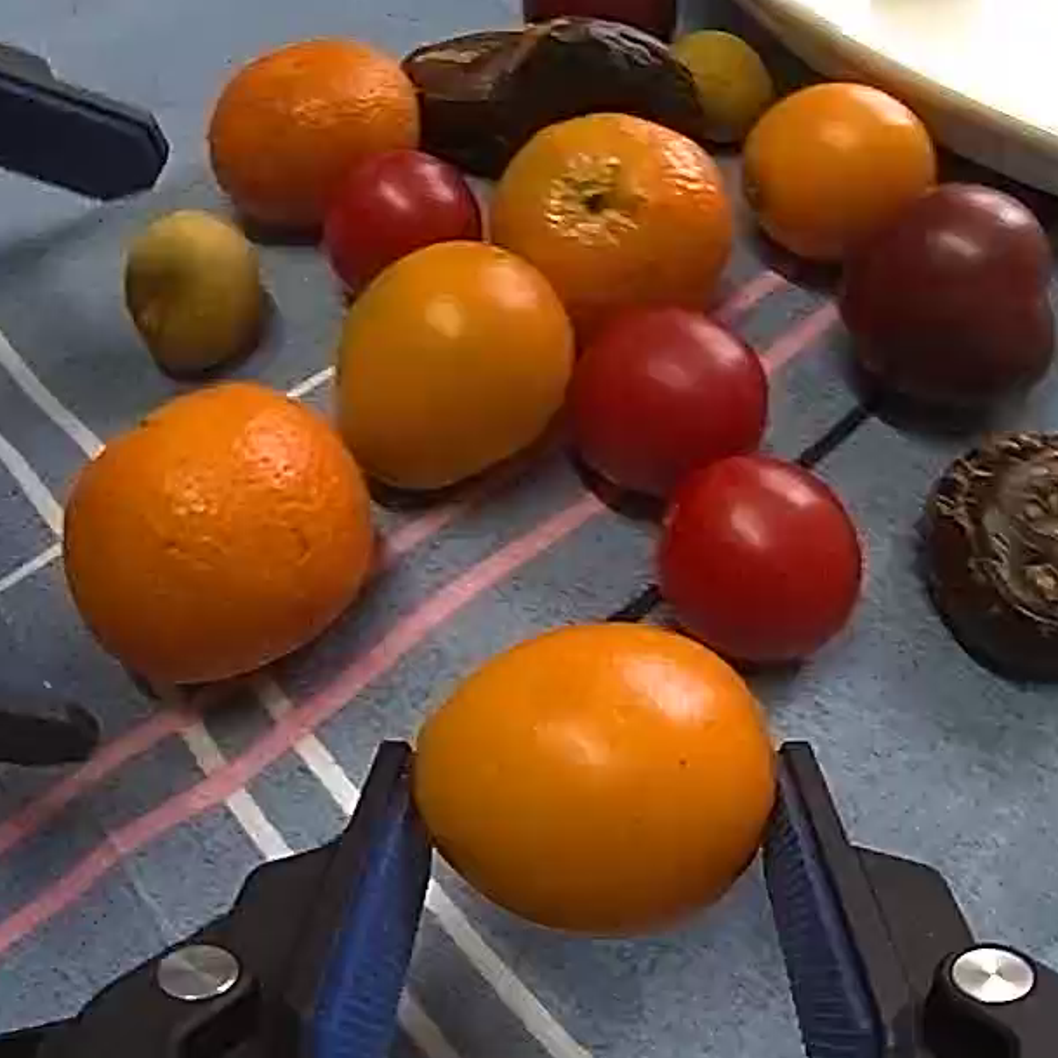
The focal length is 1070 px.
To grasp the small orange at <593, 782>, the gripper must open about 38 millimetres.
Comparing the small orange at <593, 782> with the brown wrinkled fruit at <1051, 553>, the nearer to the camera is the small orange.
The real-world distance between the brown wrinkled fruit at <1051, 553> and the small orange at <593, 782> is approximately 91 millimetres.
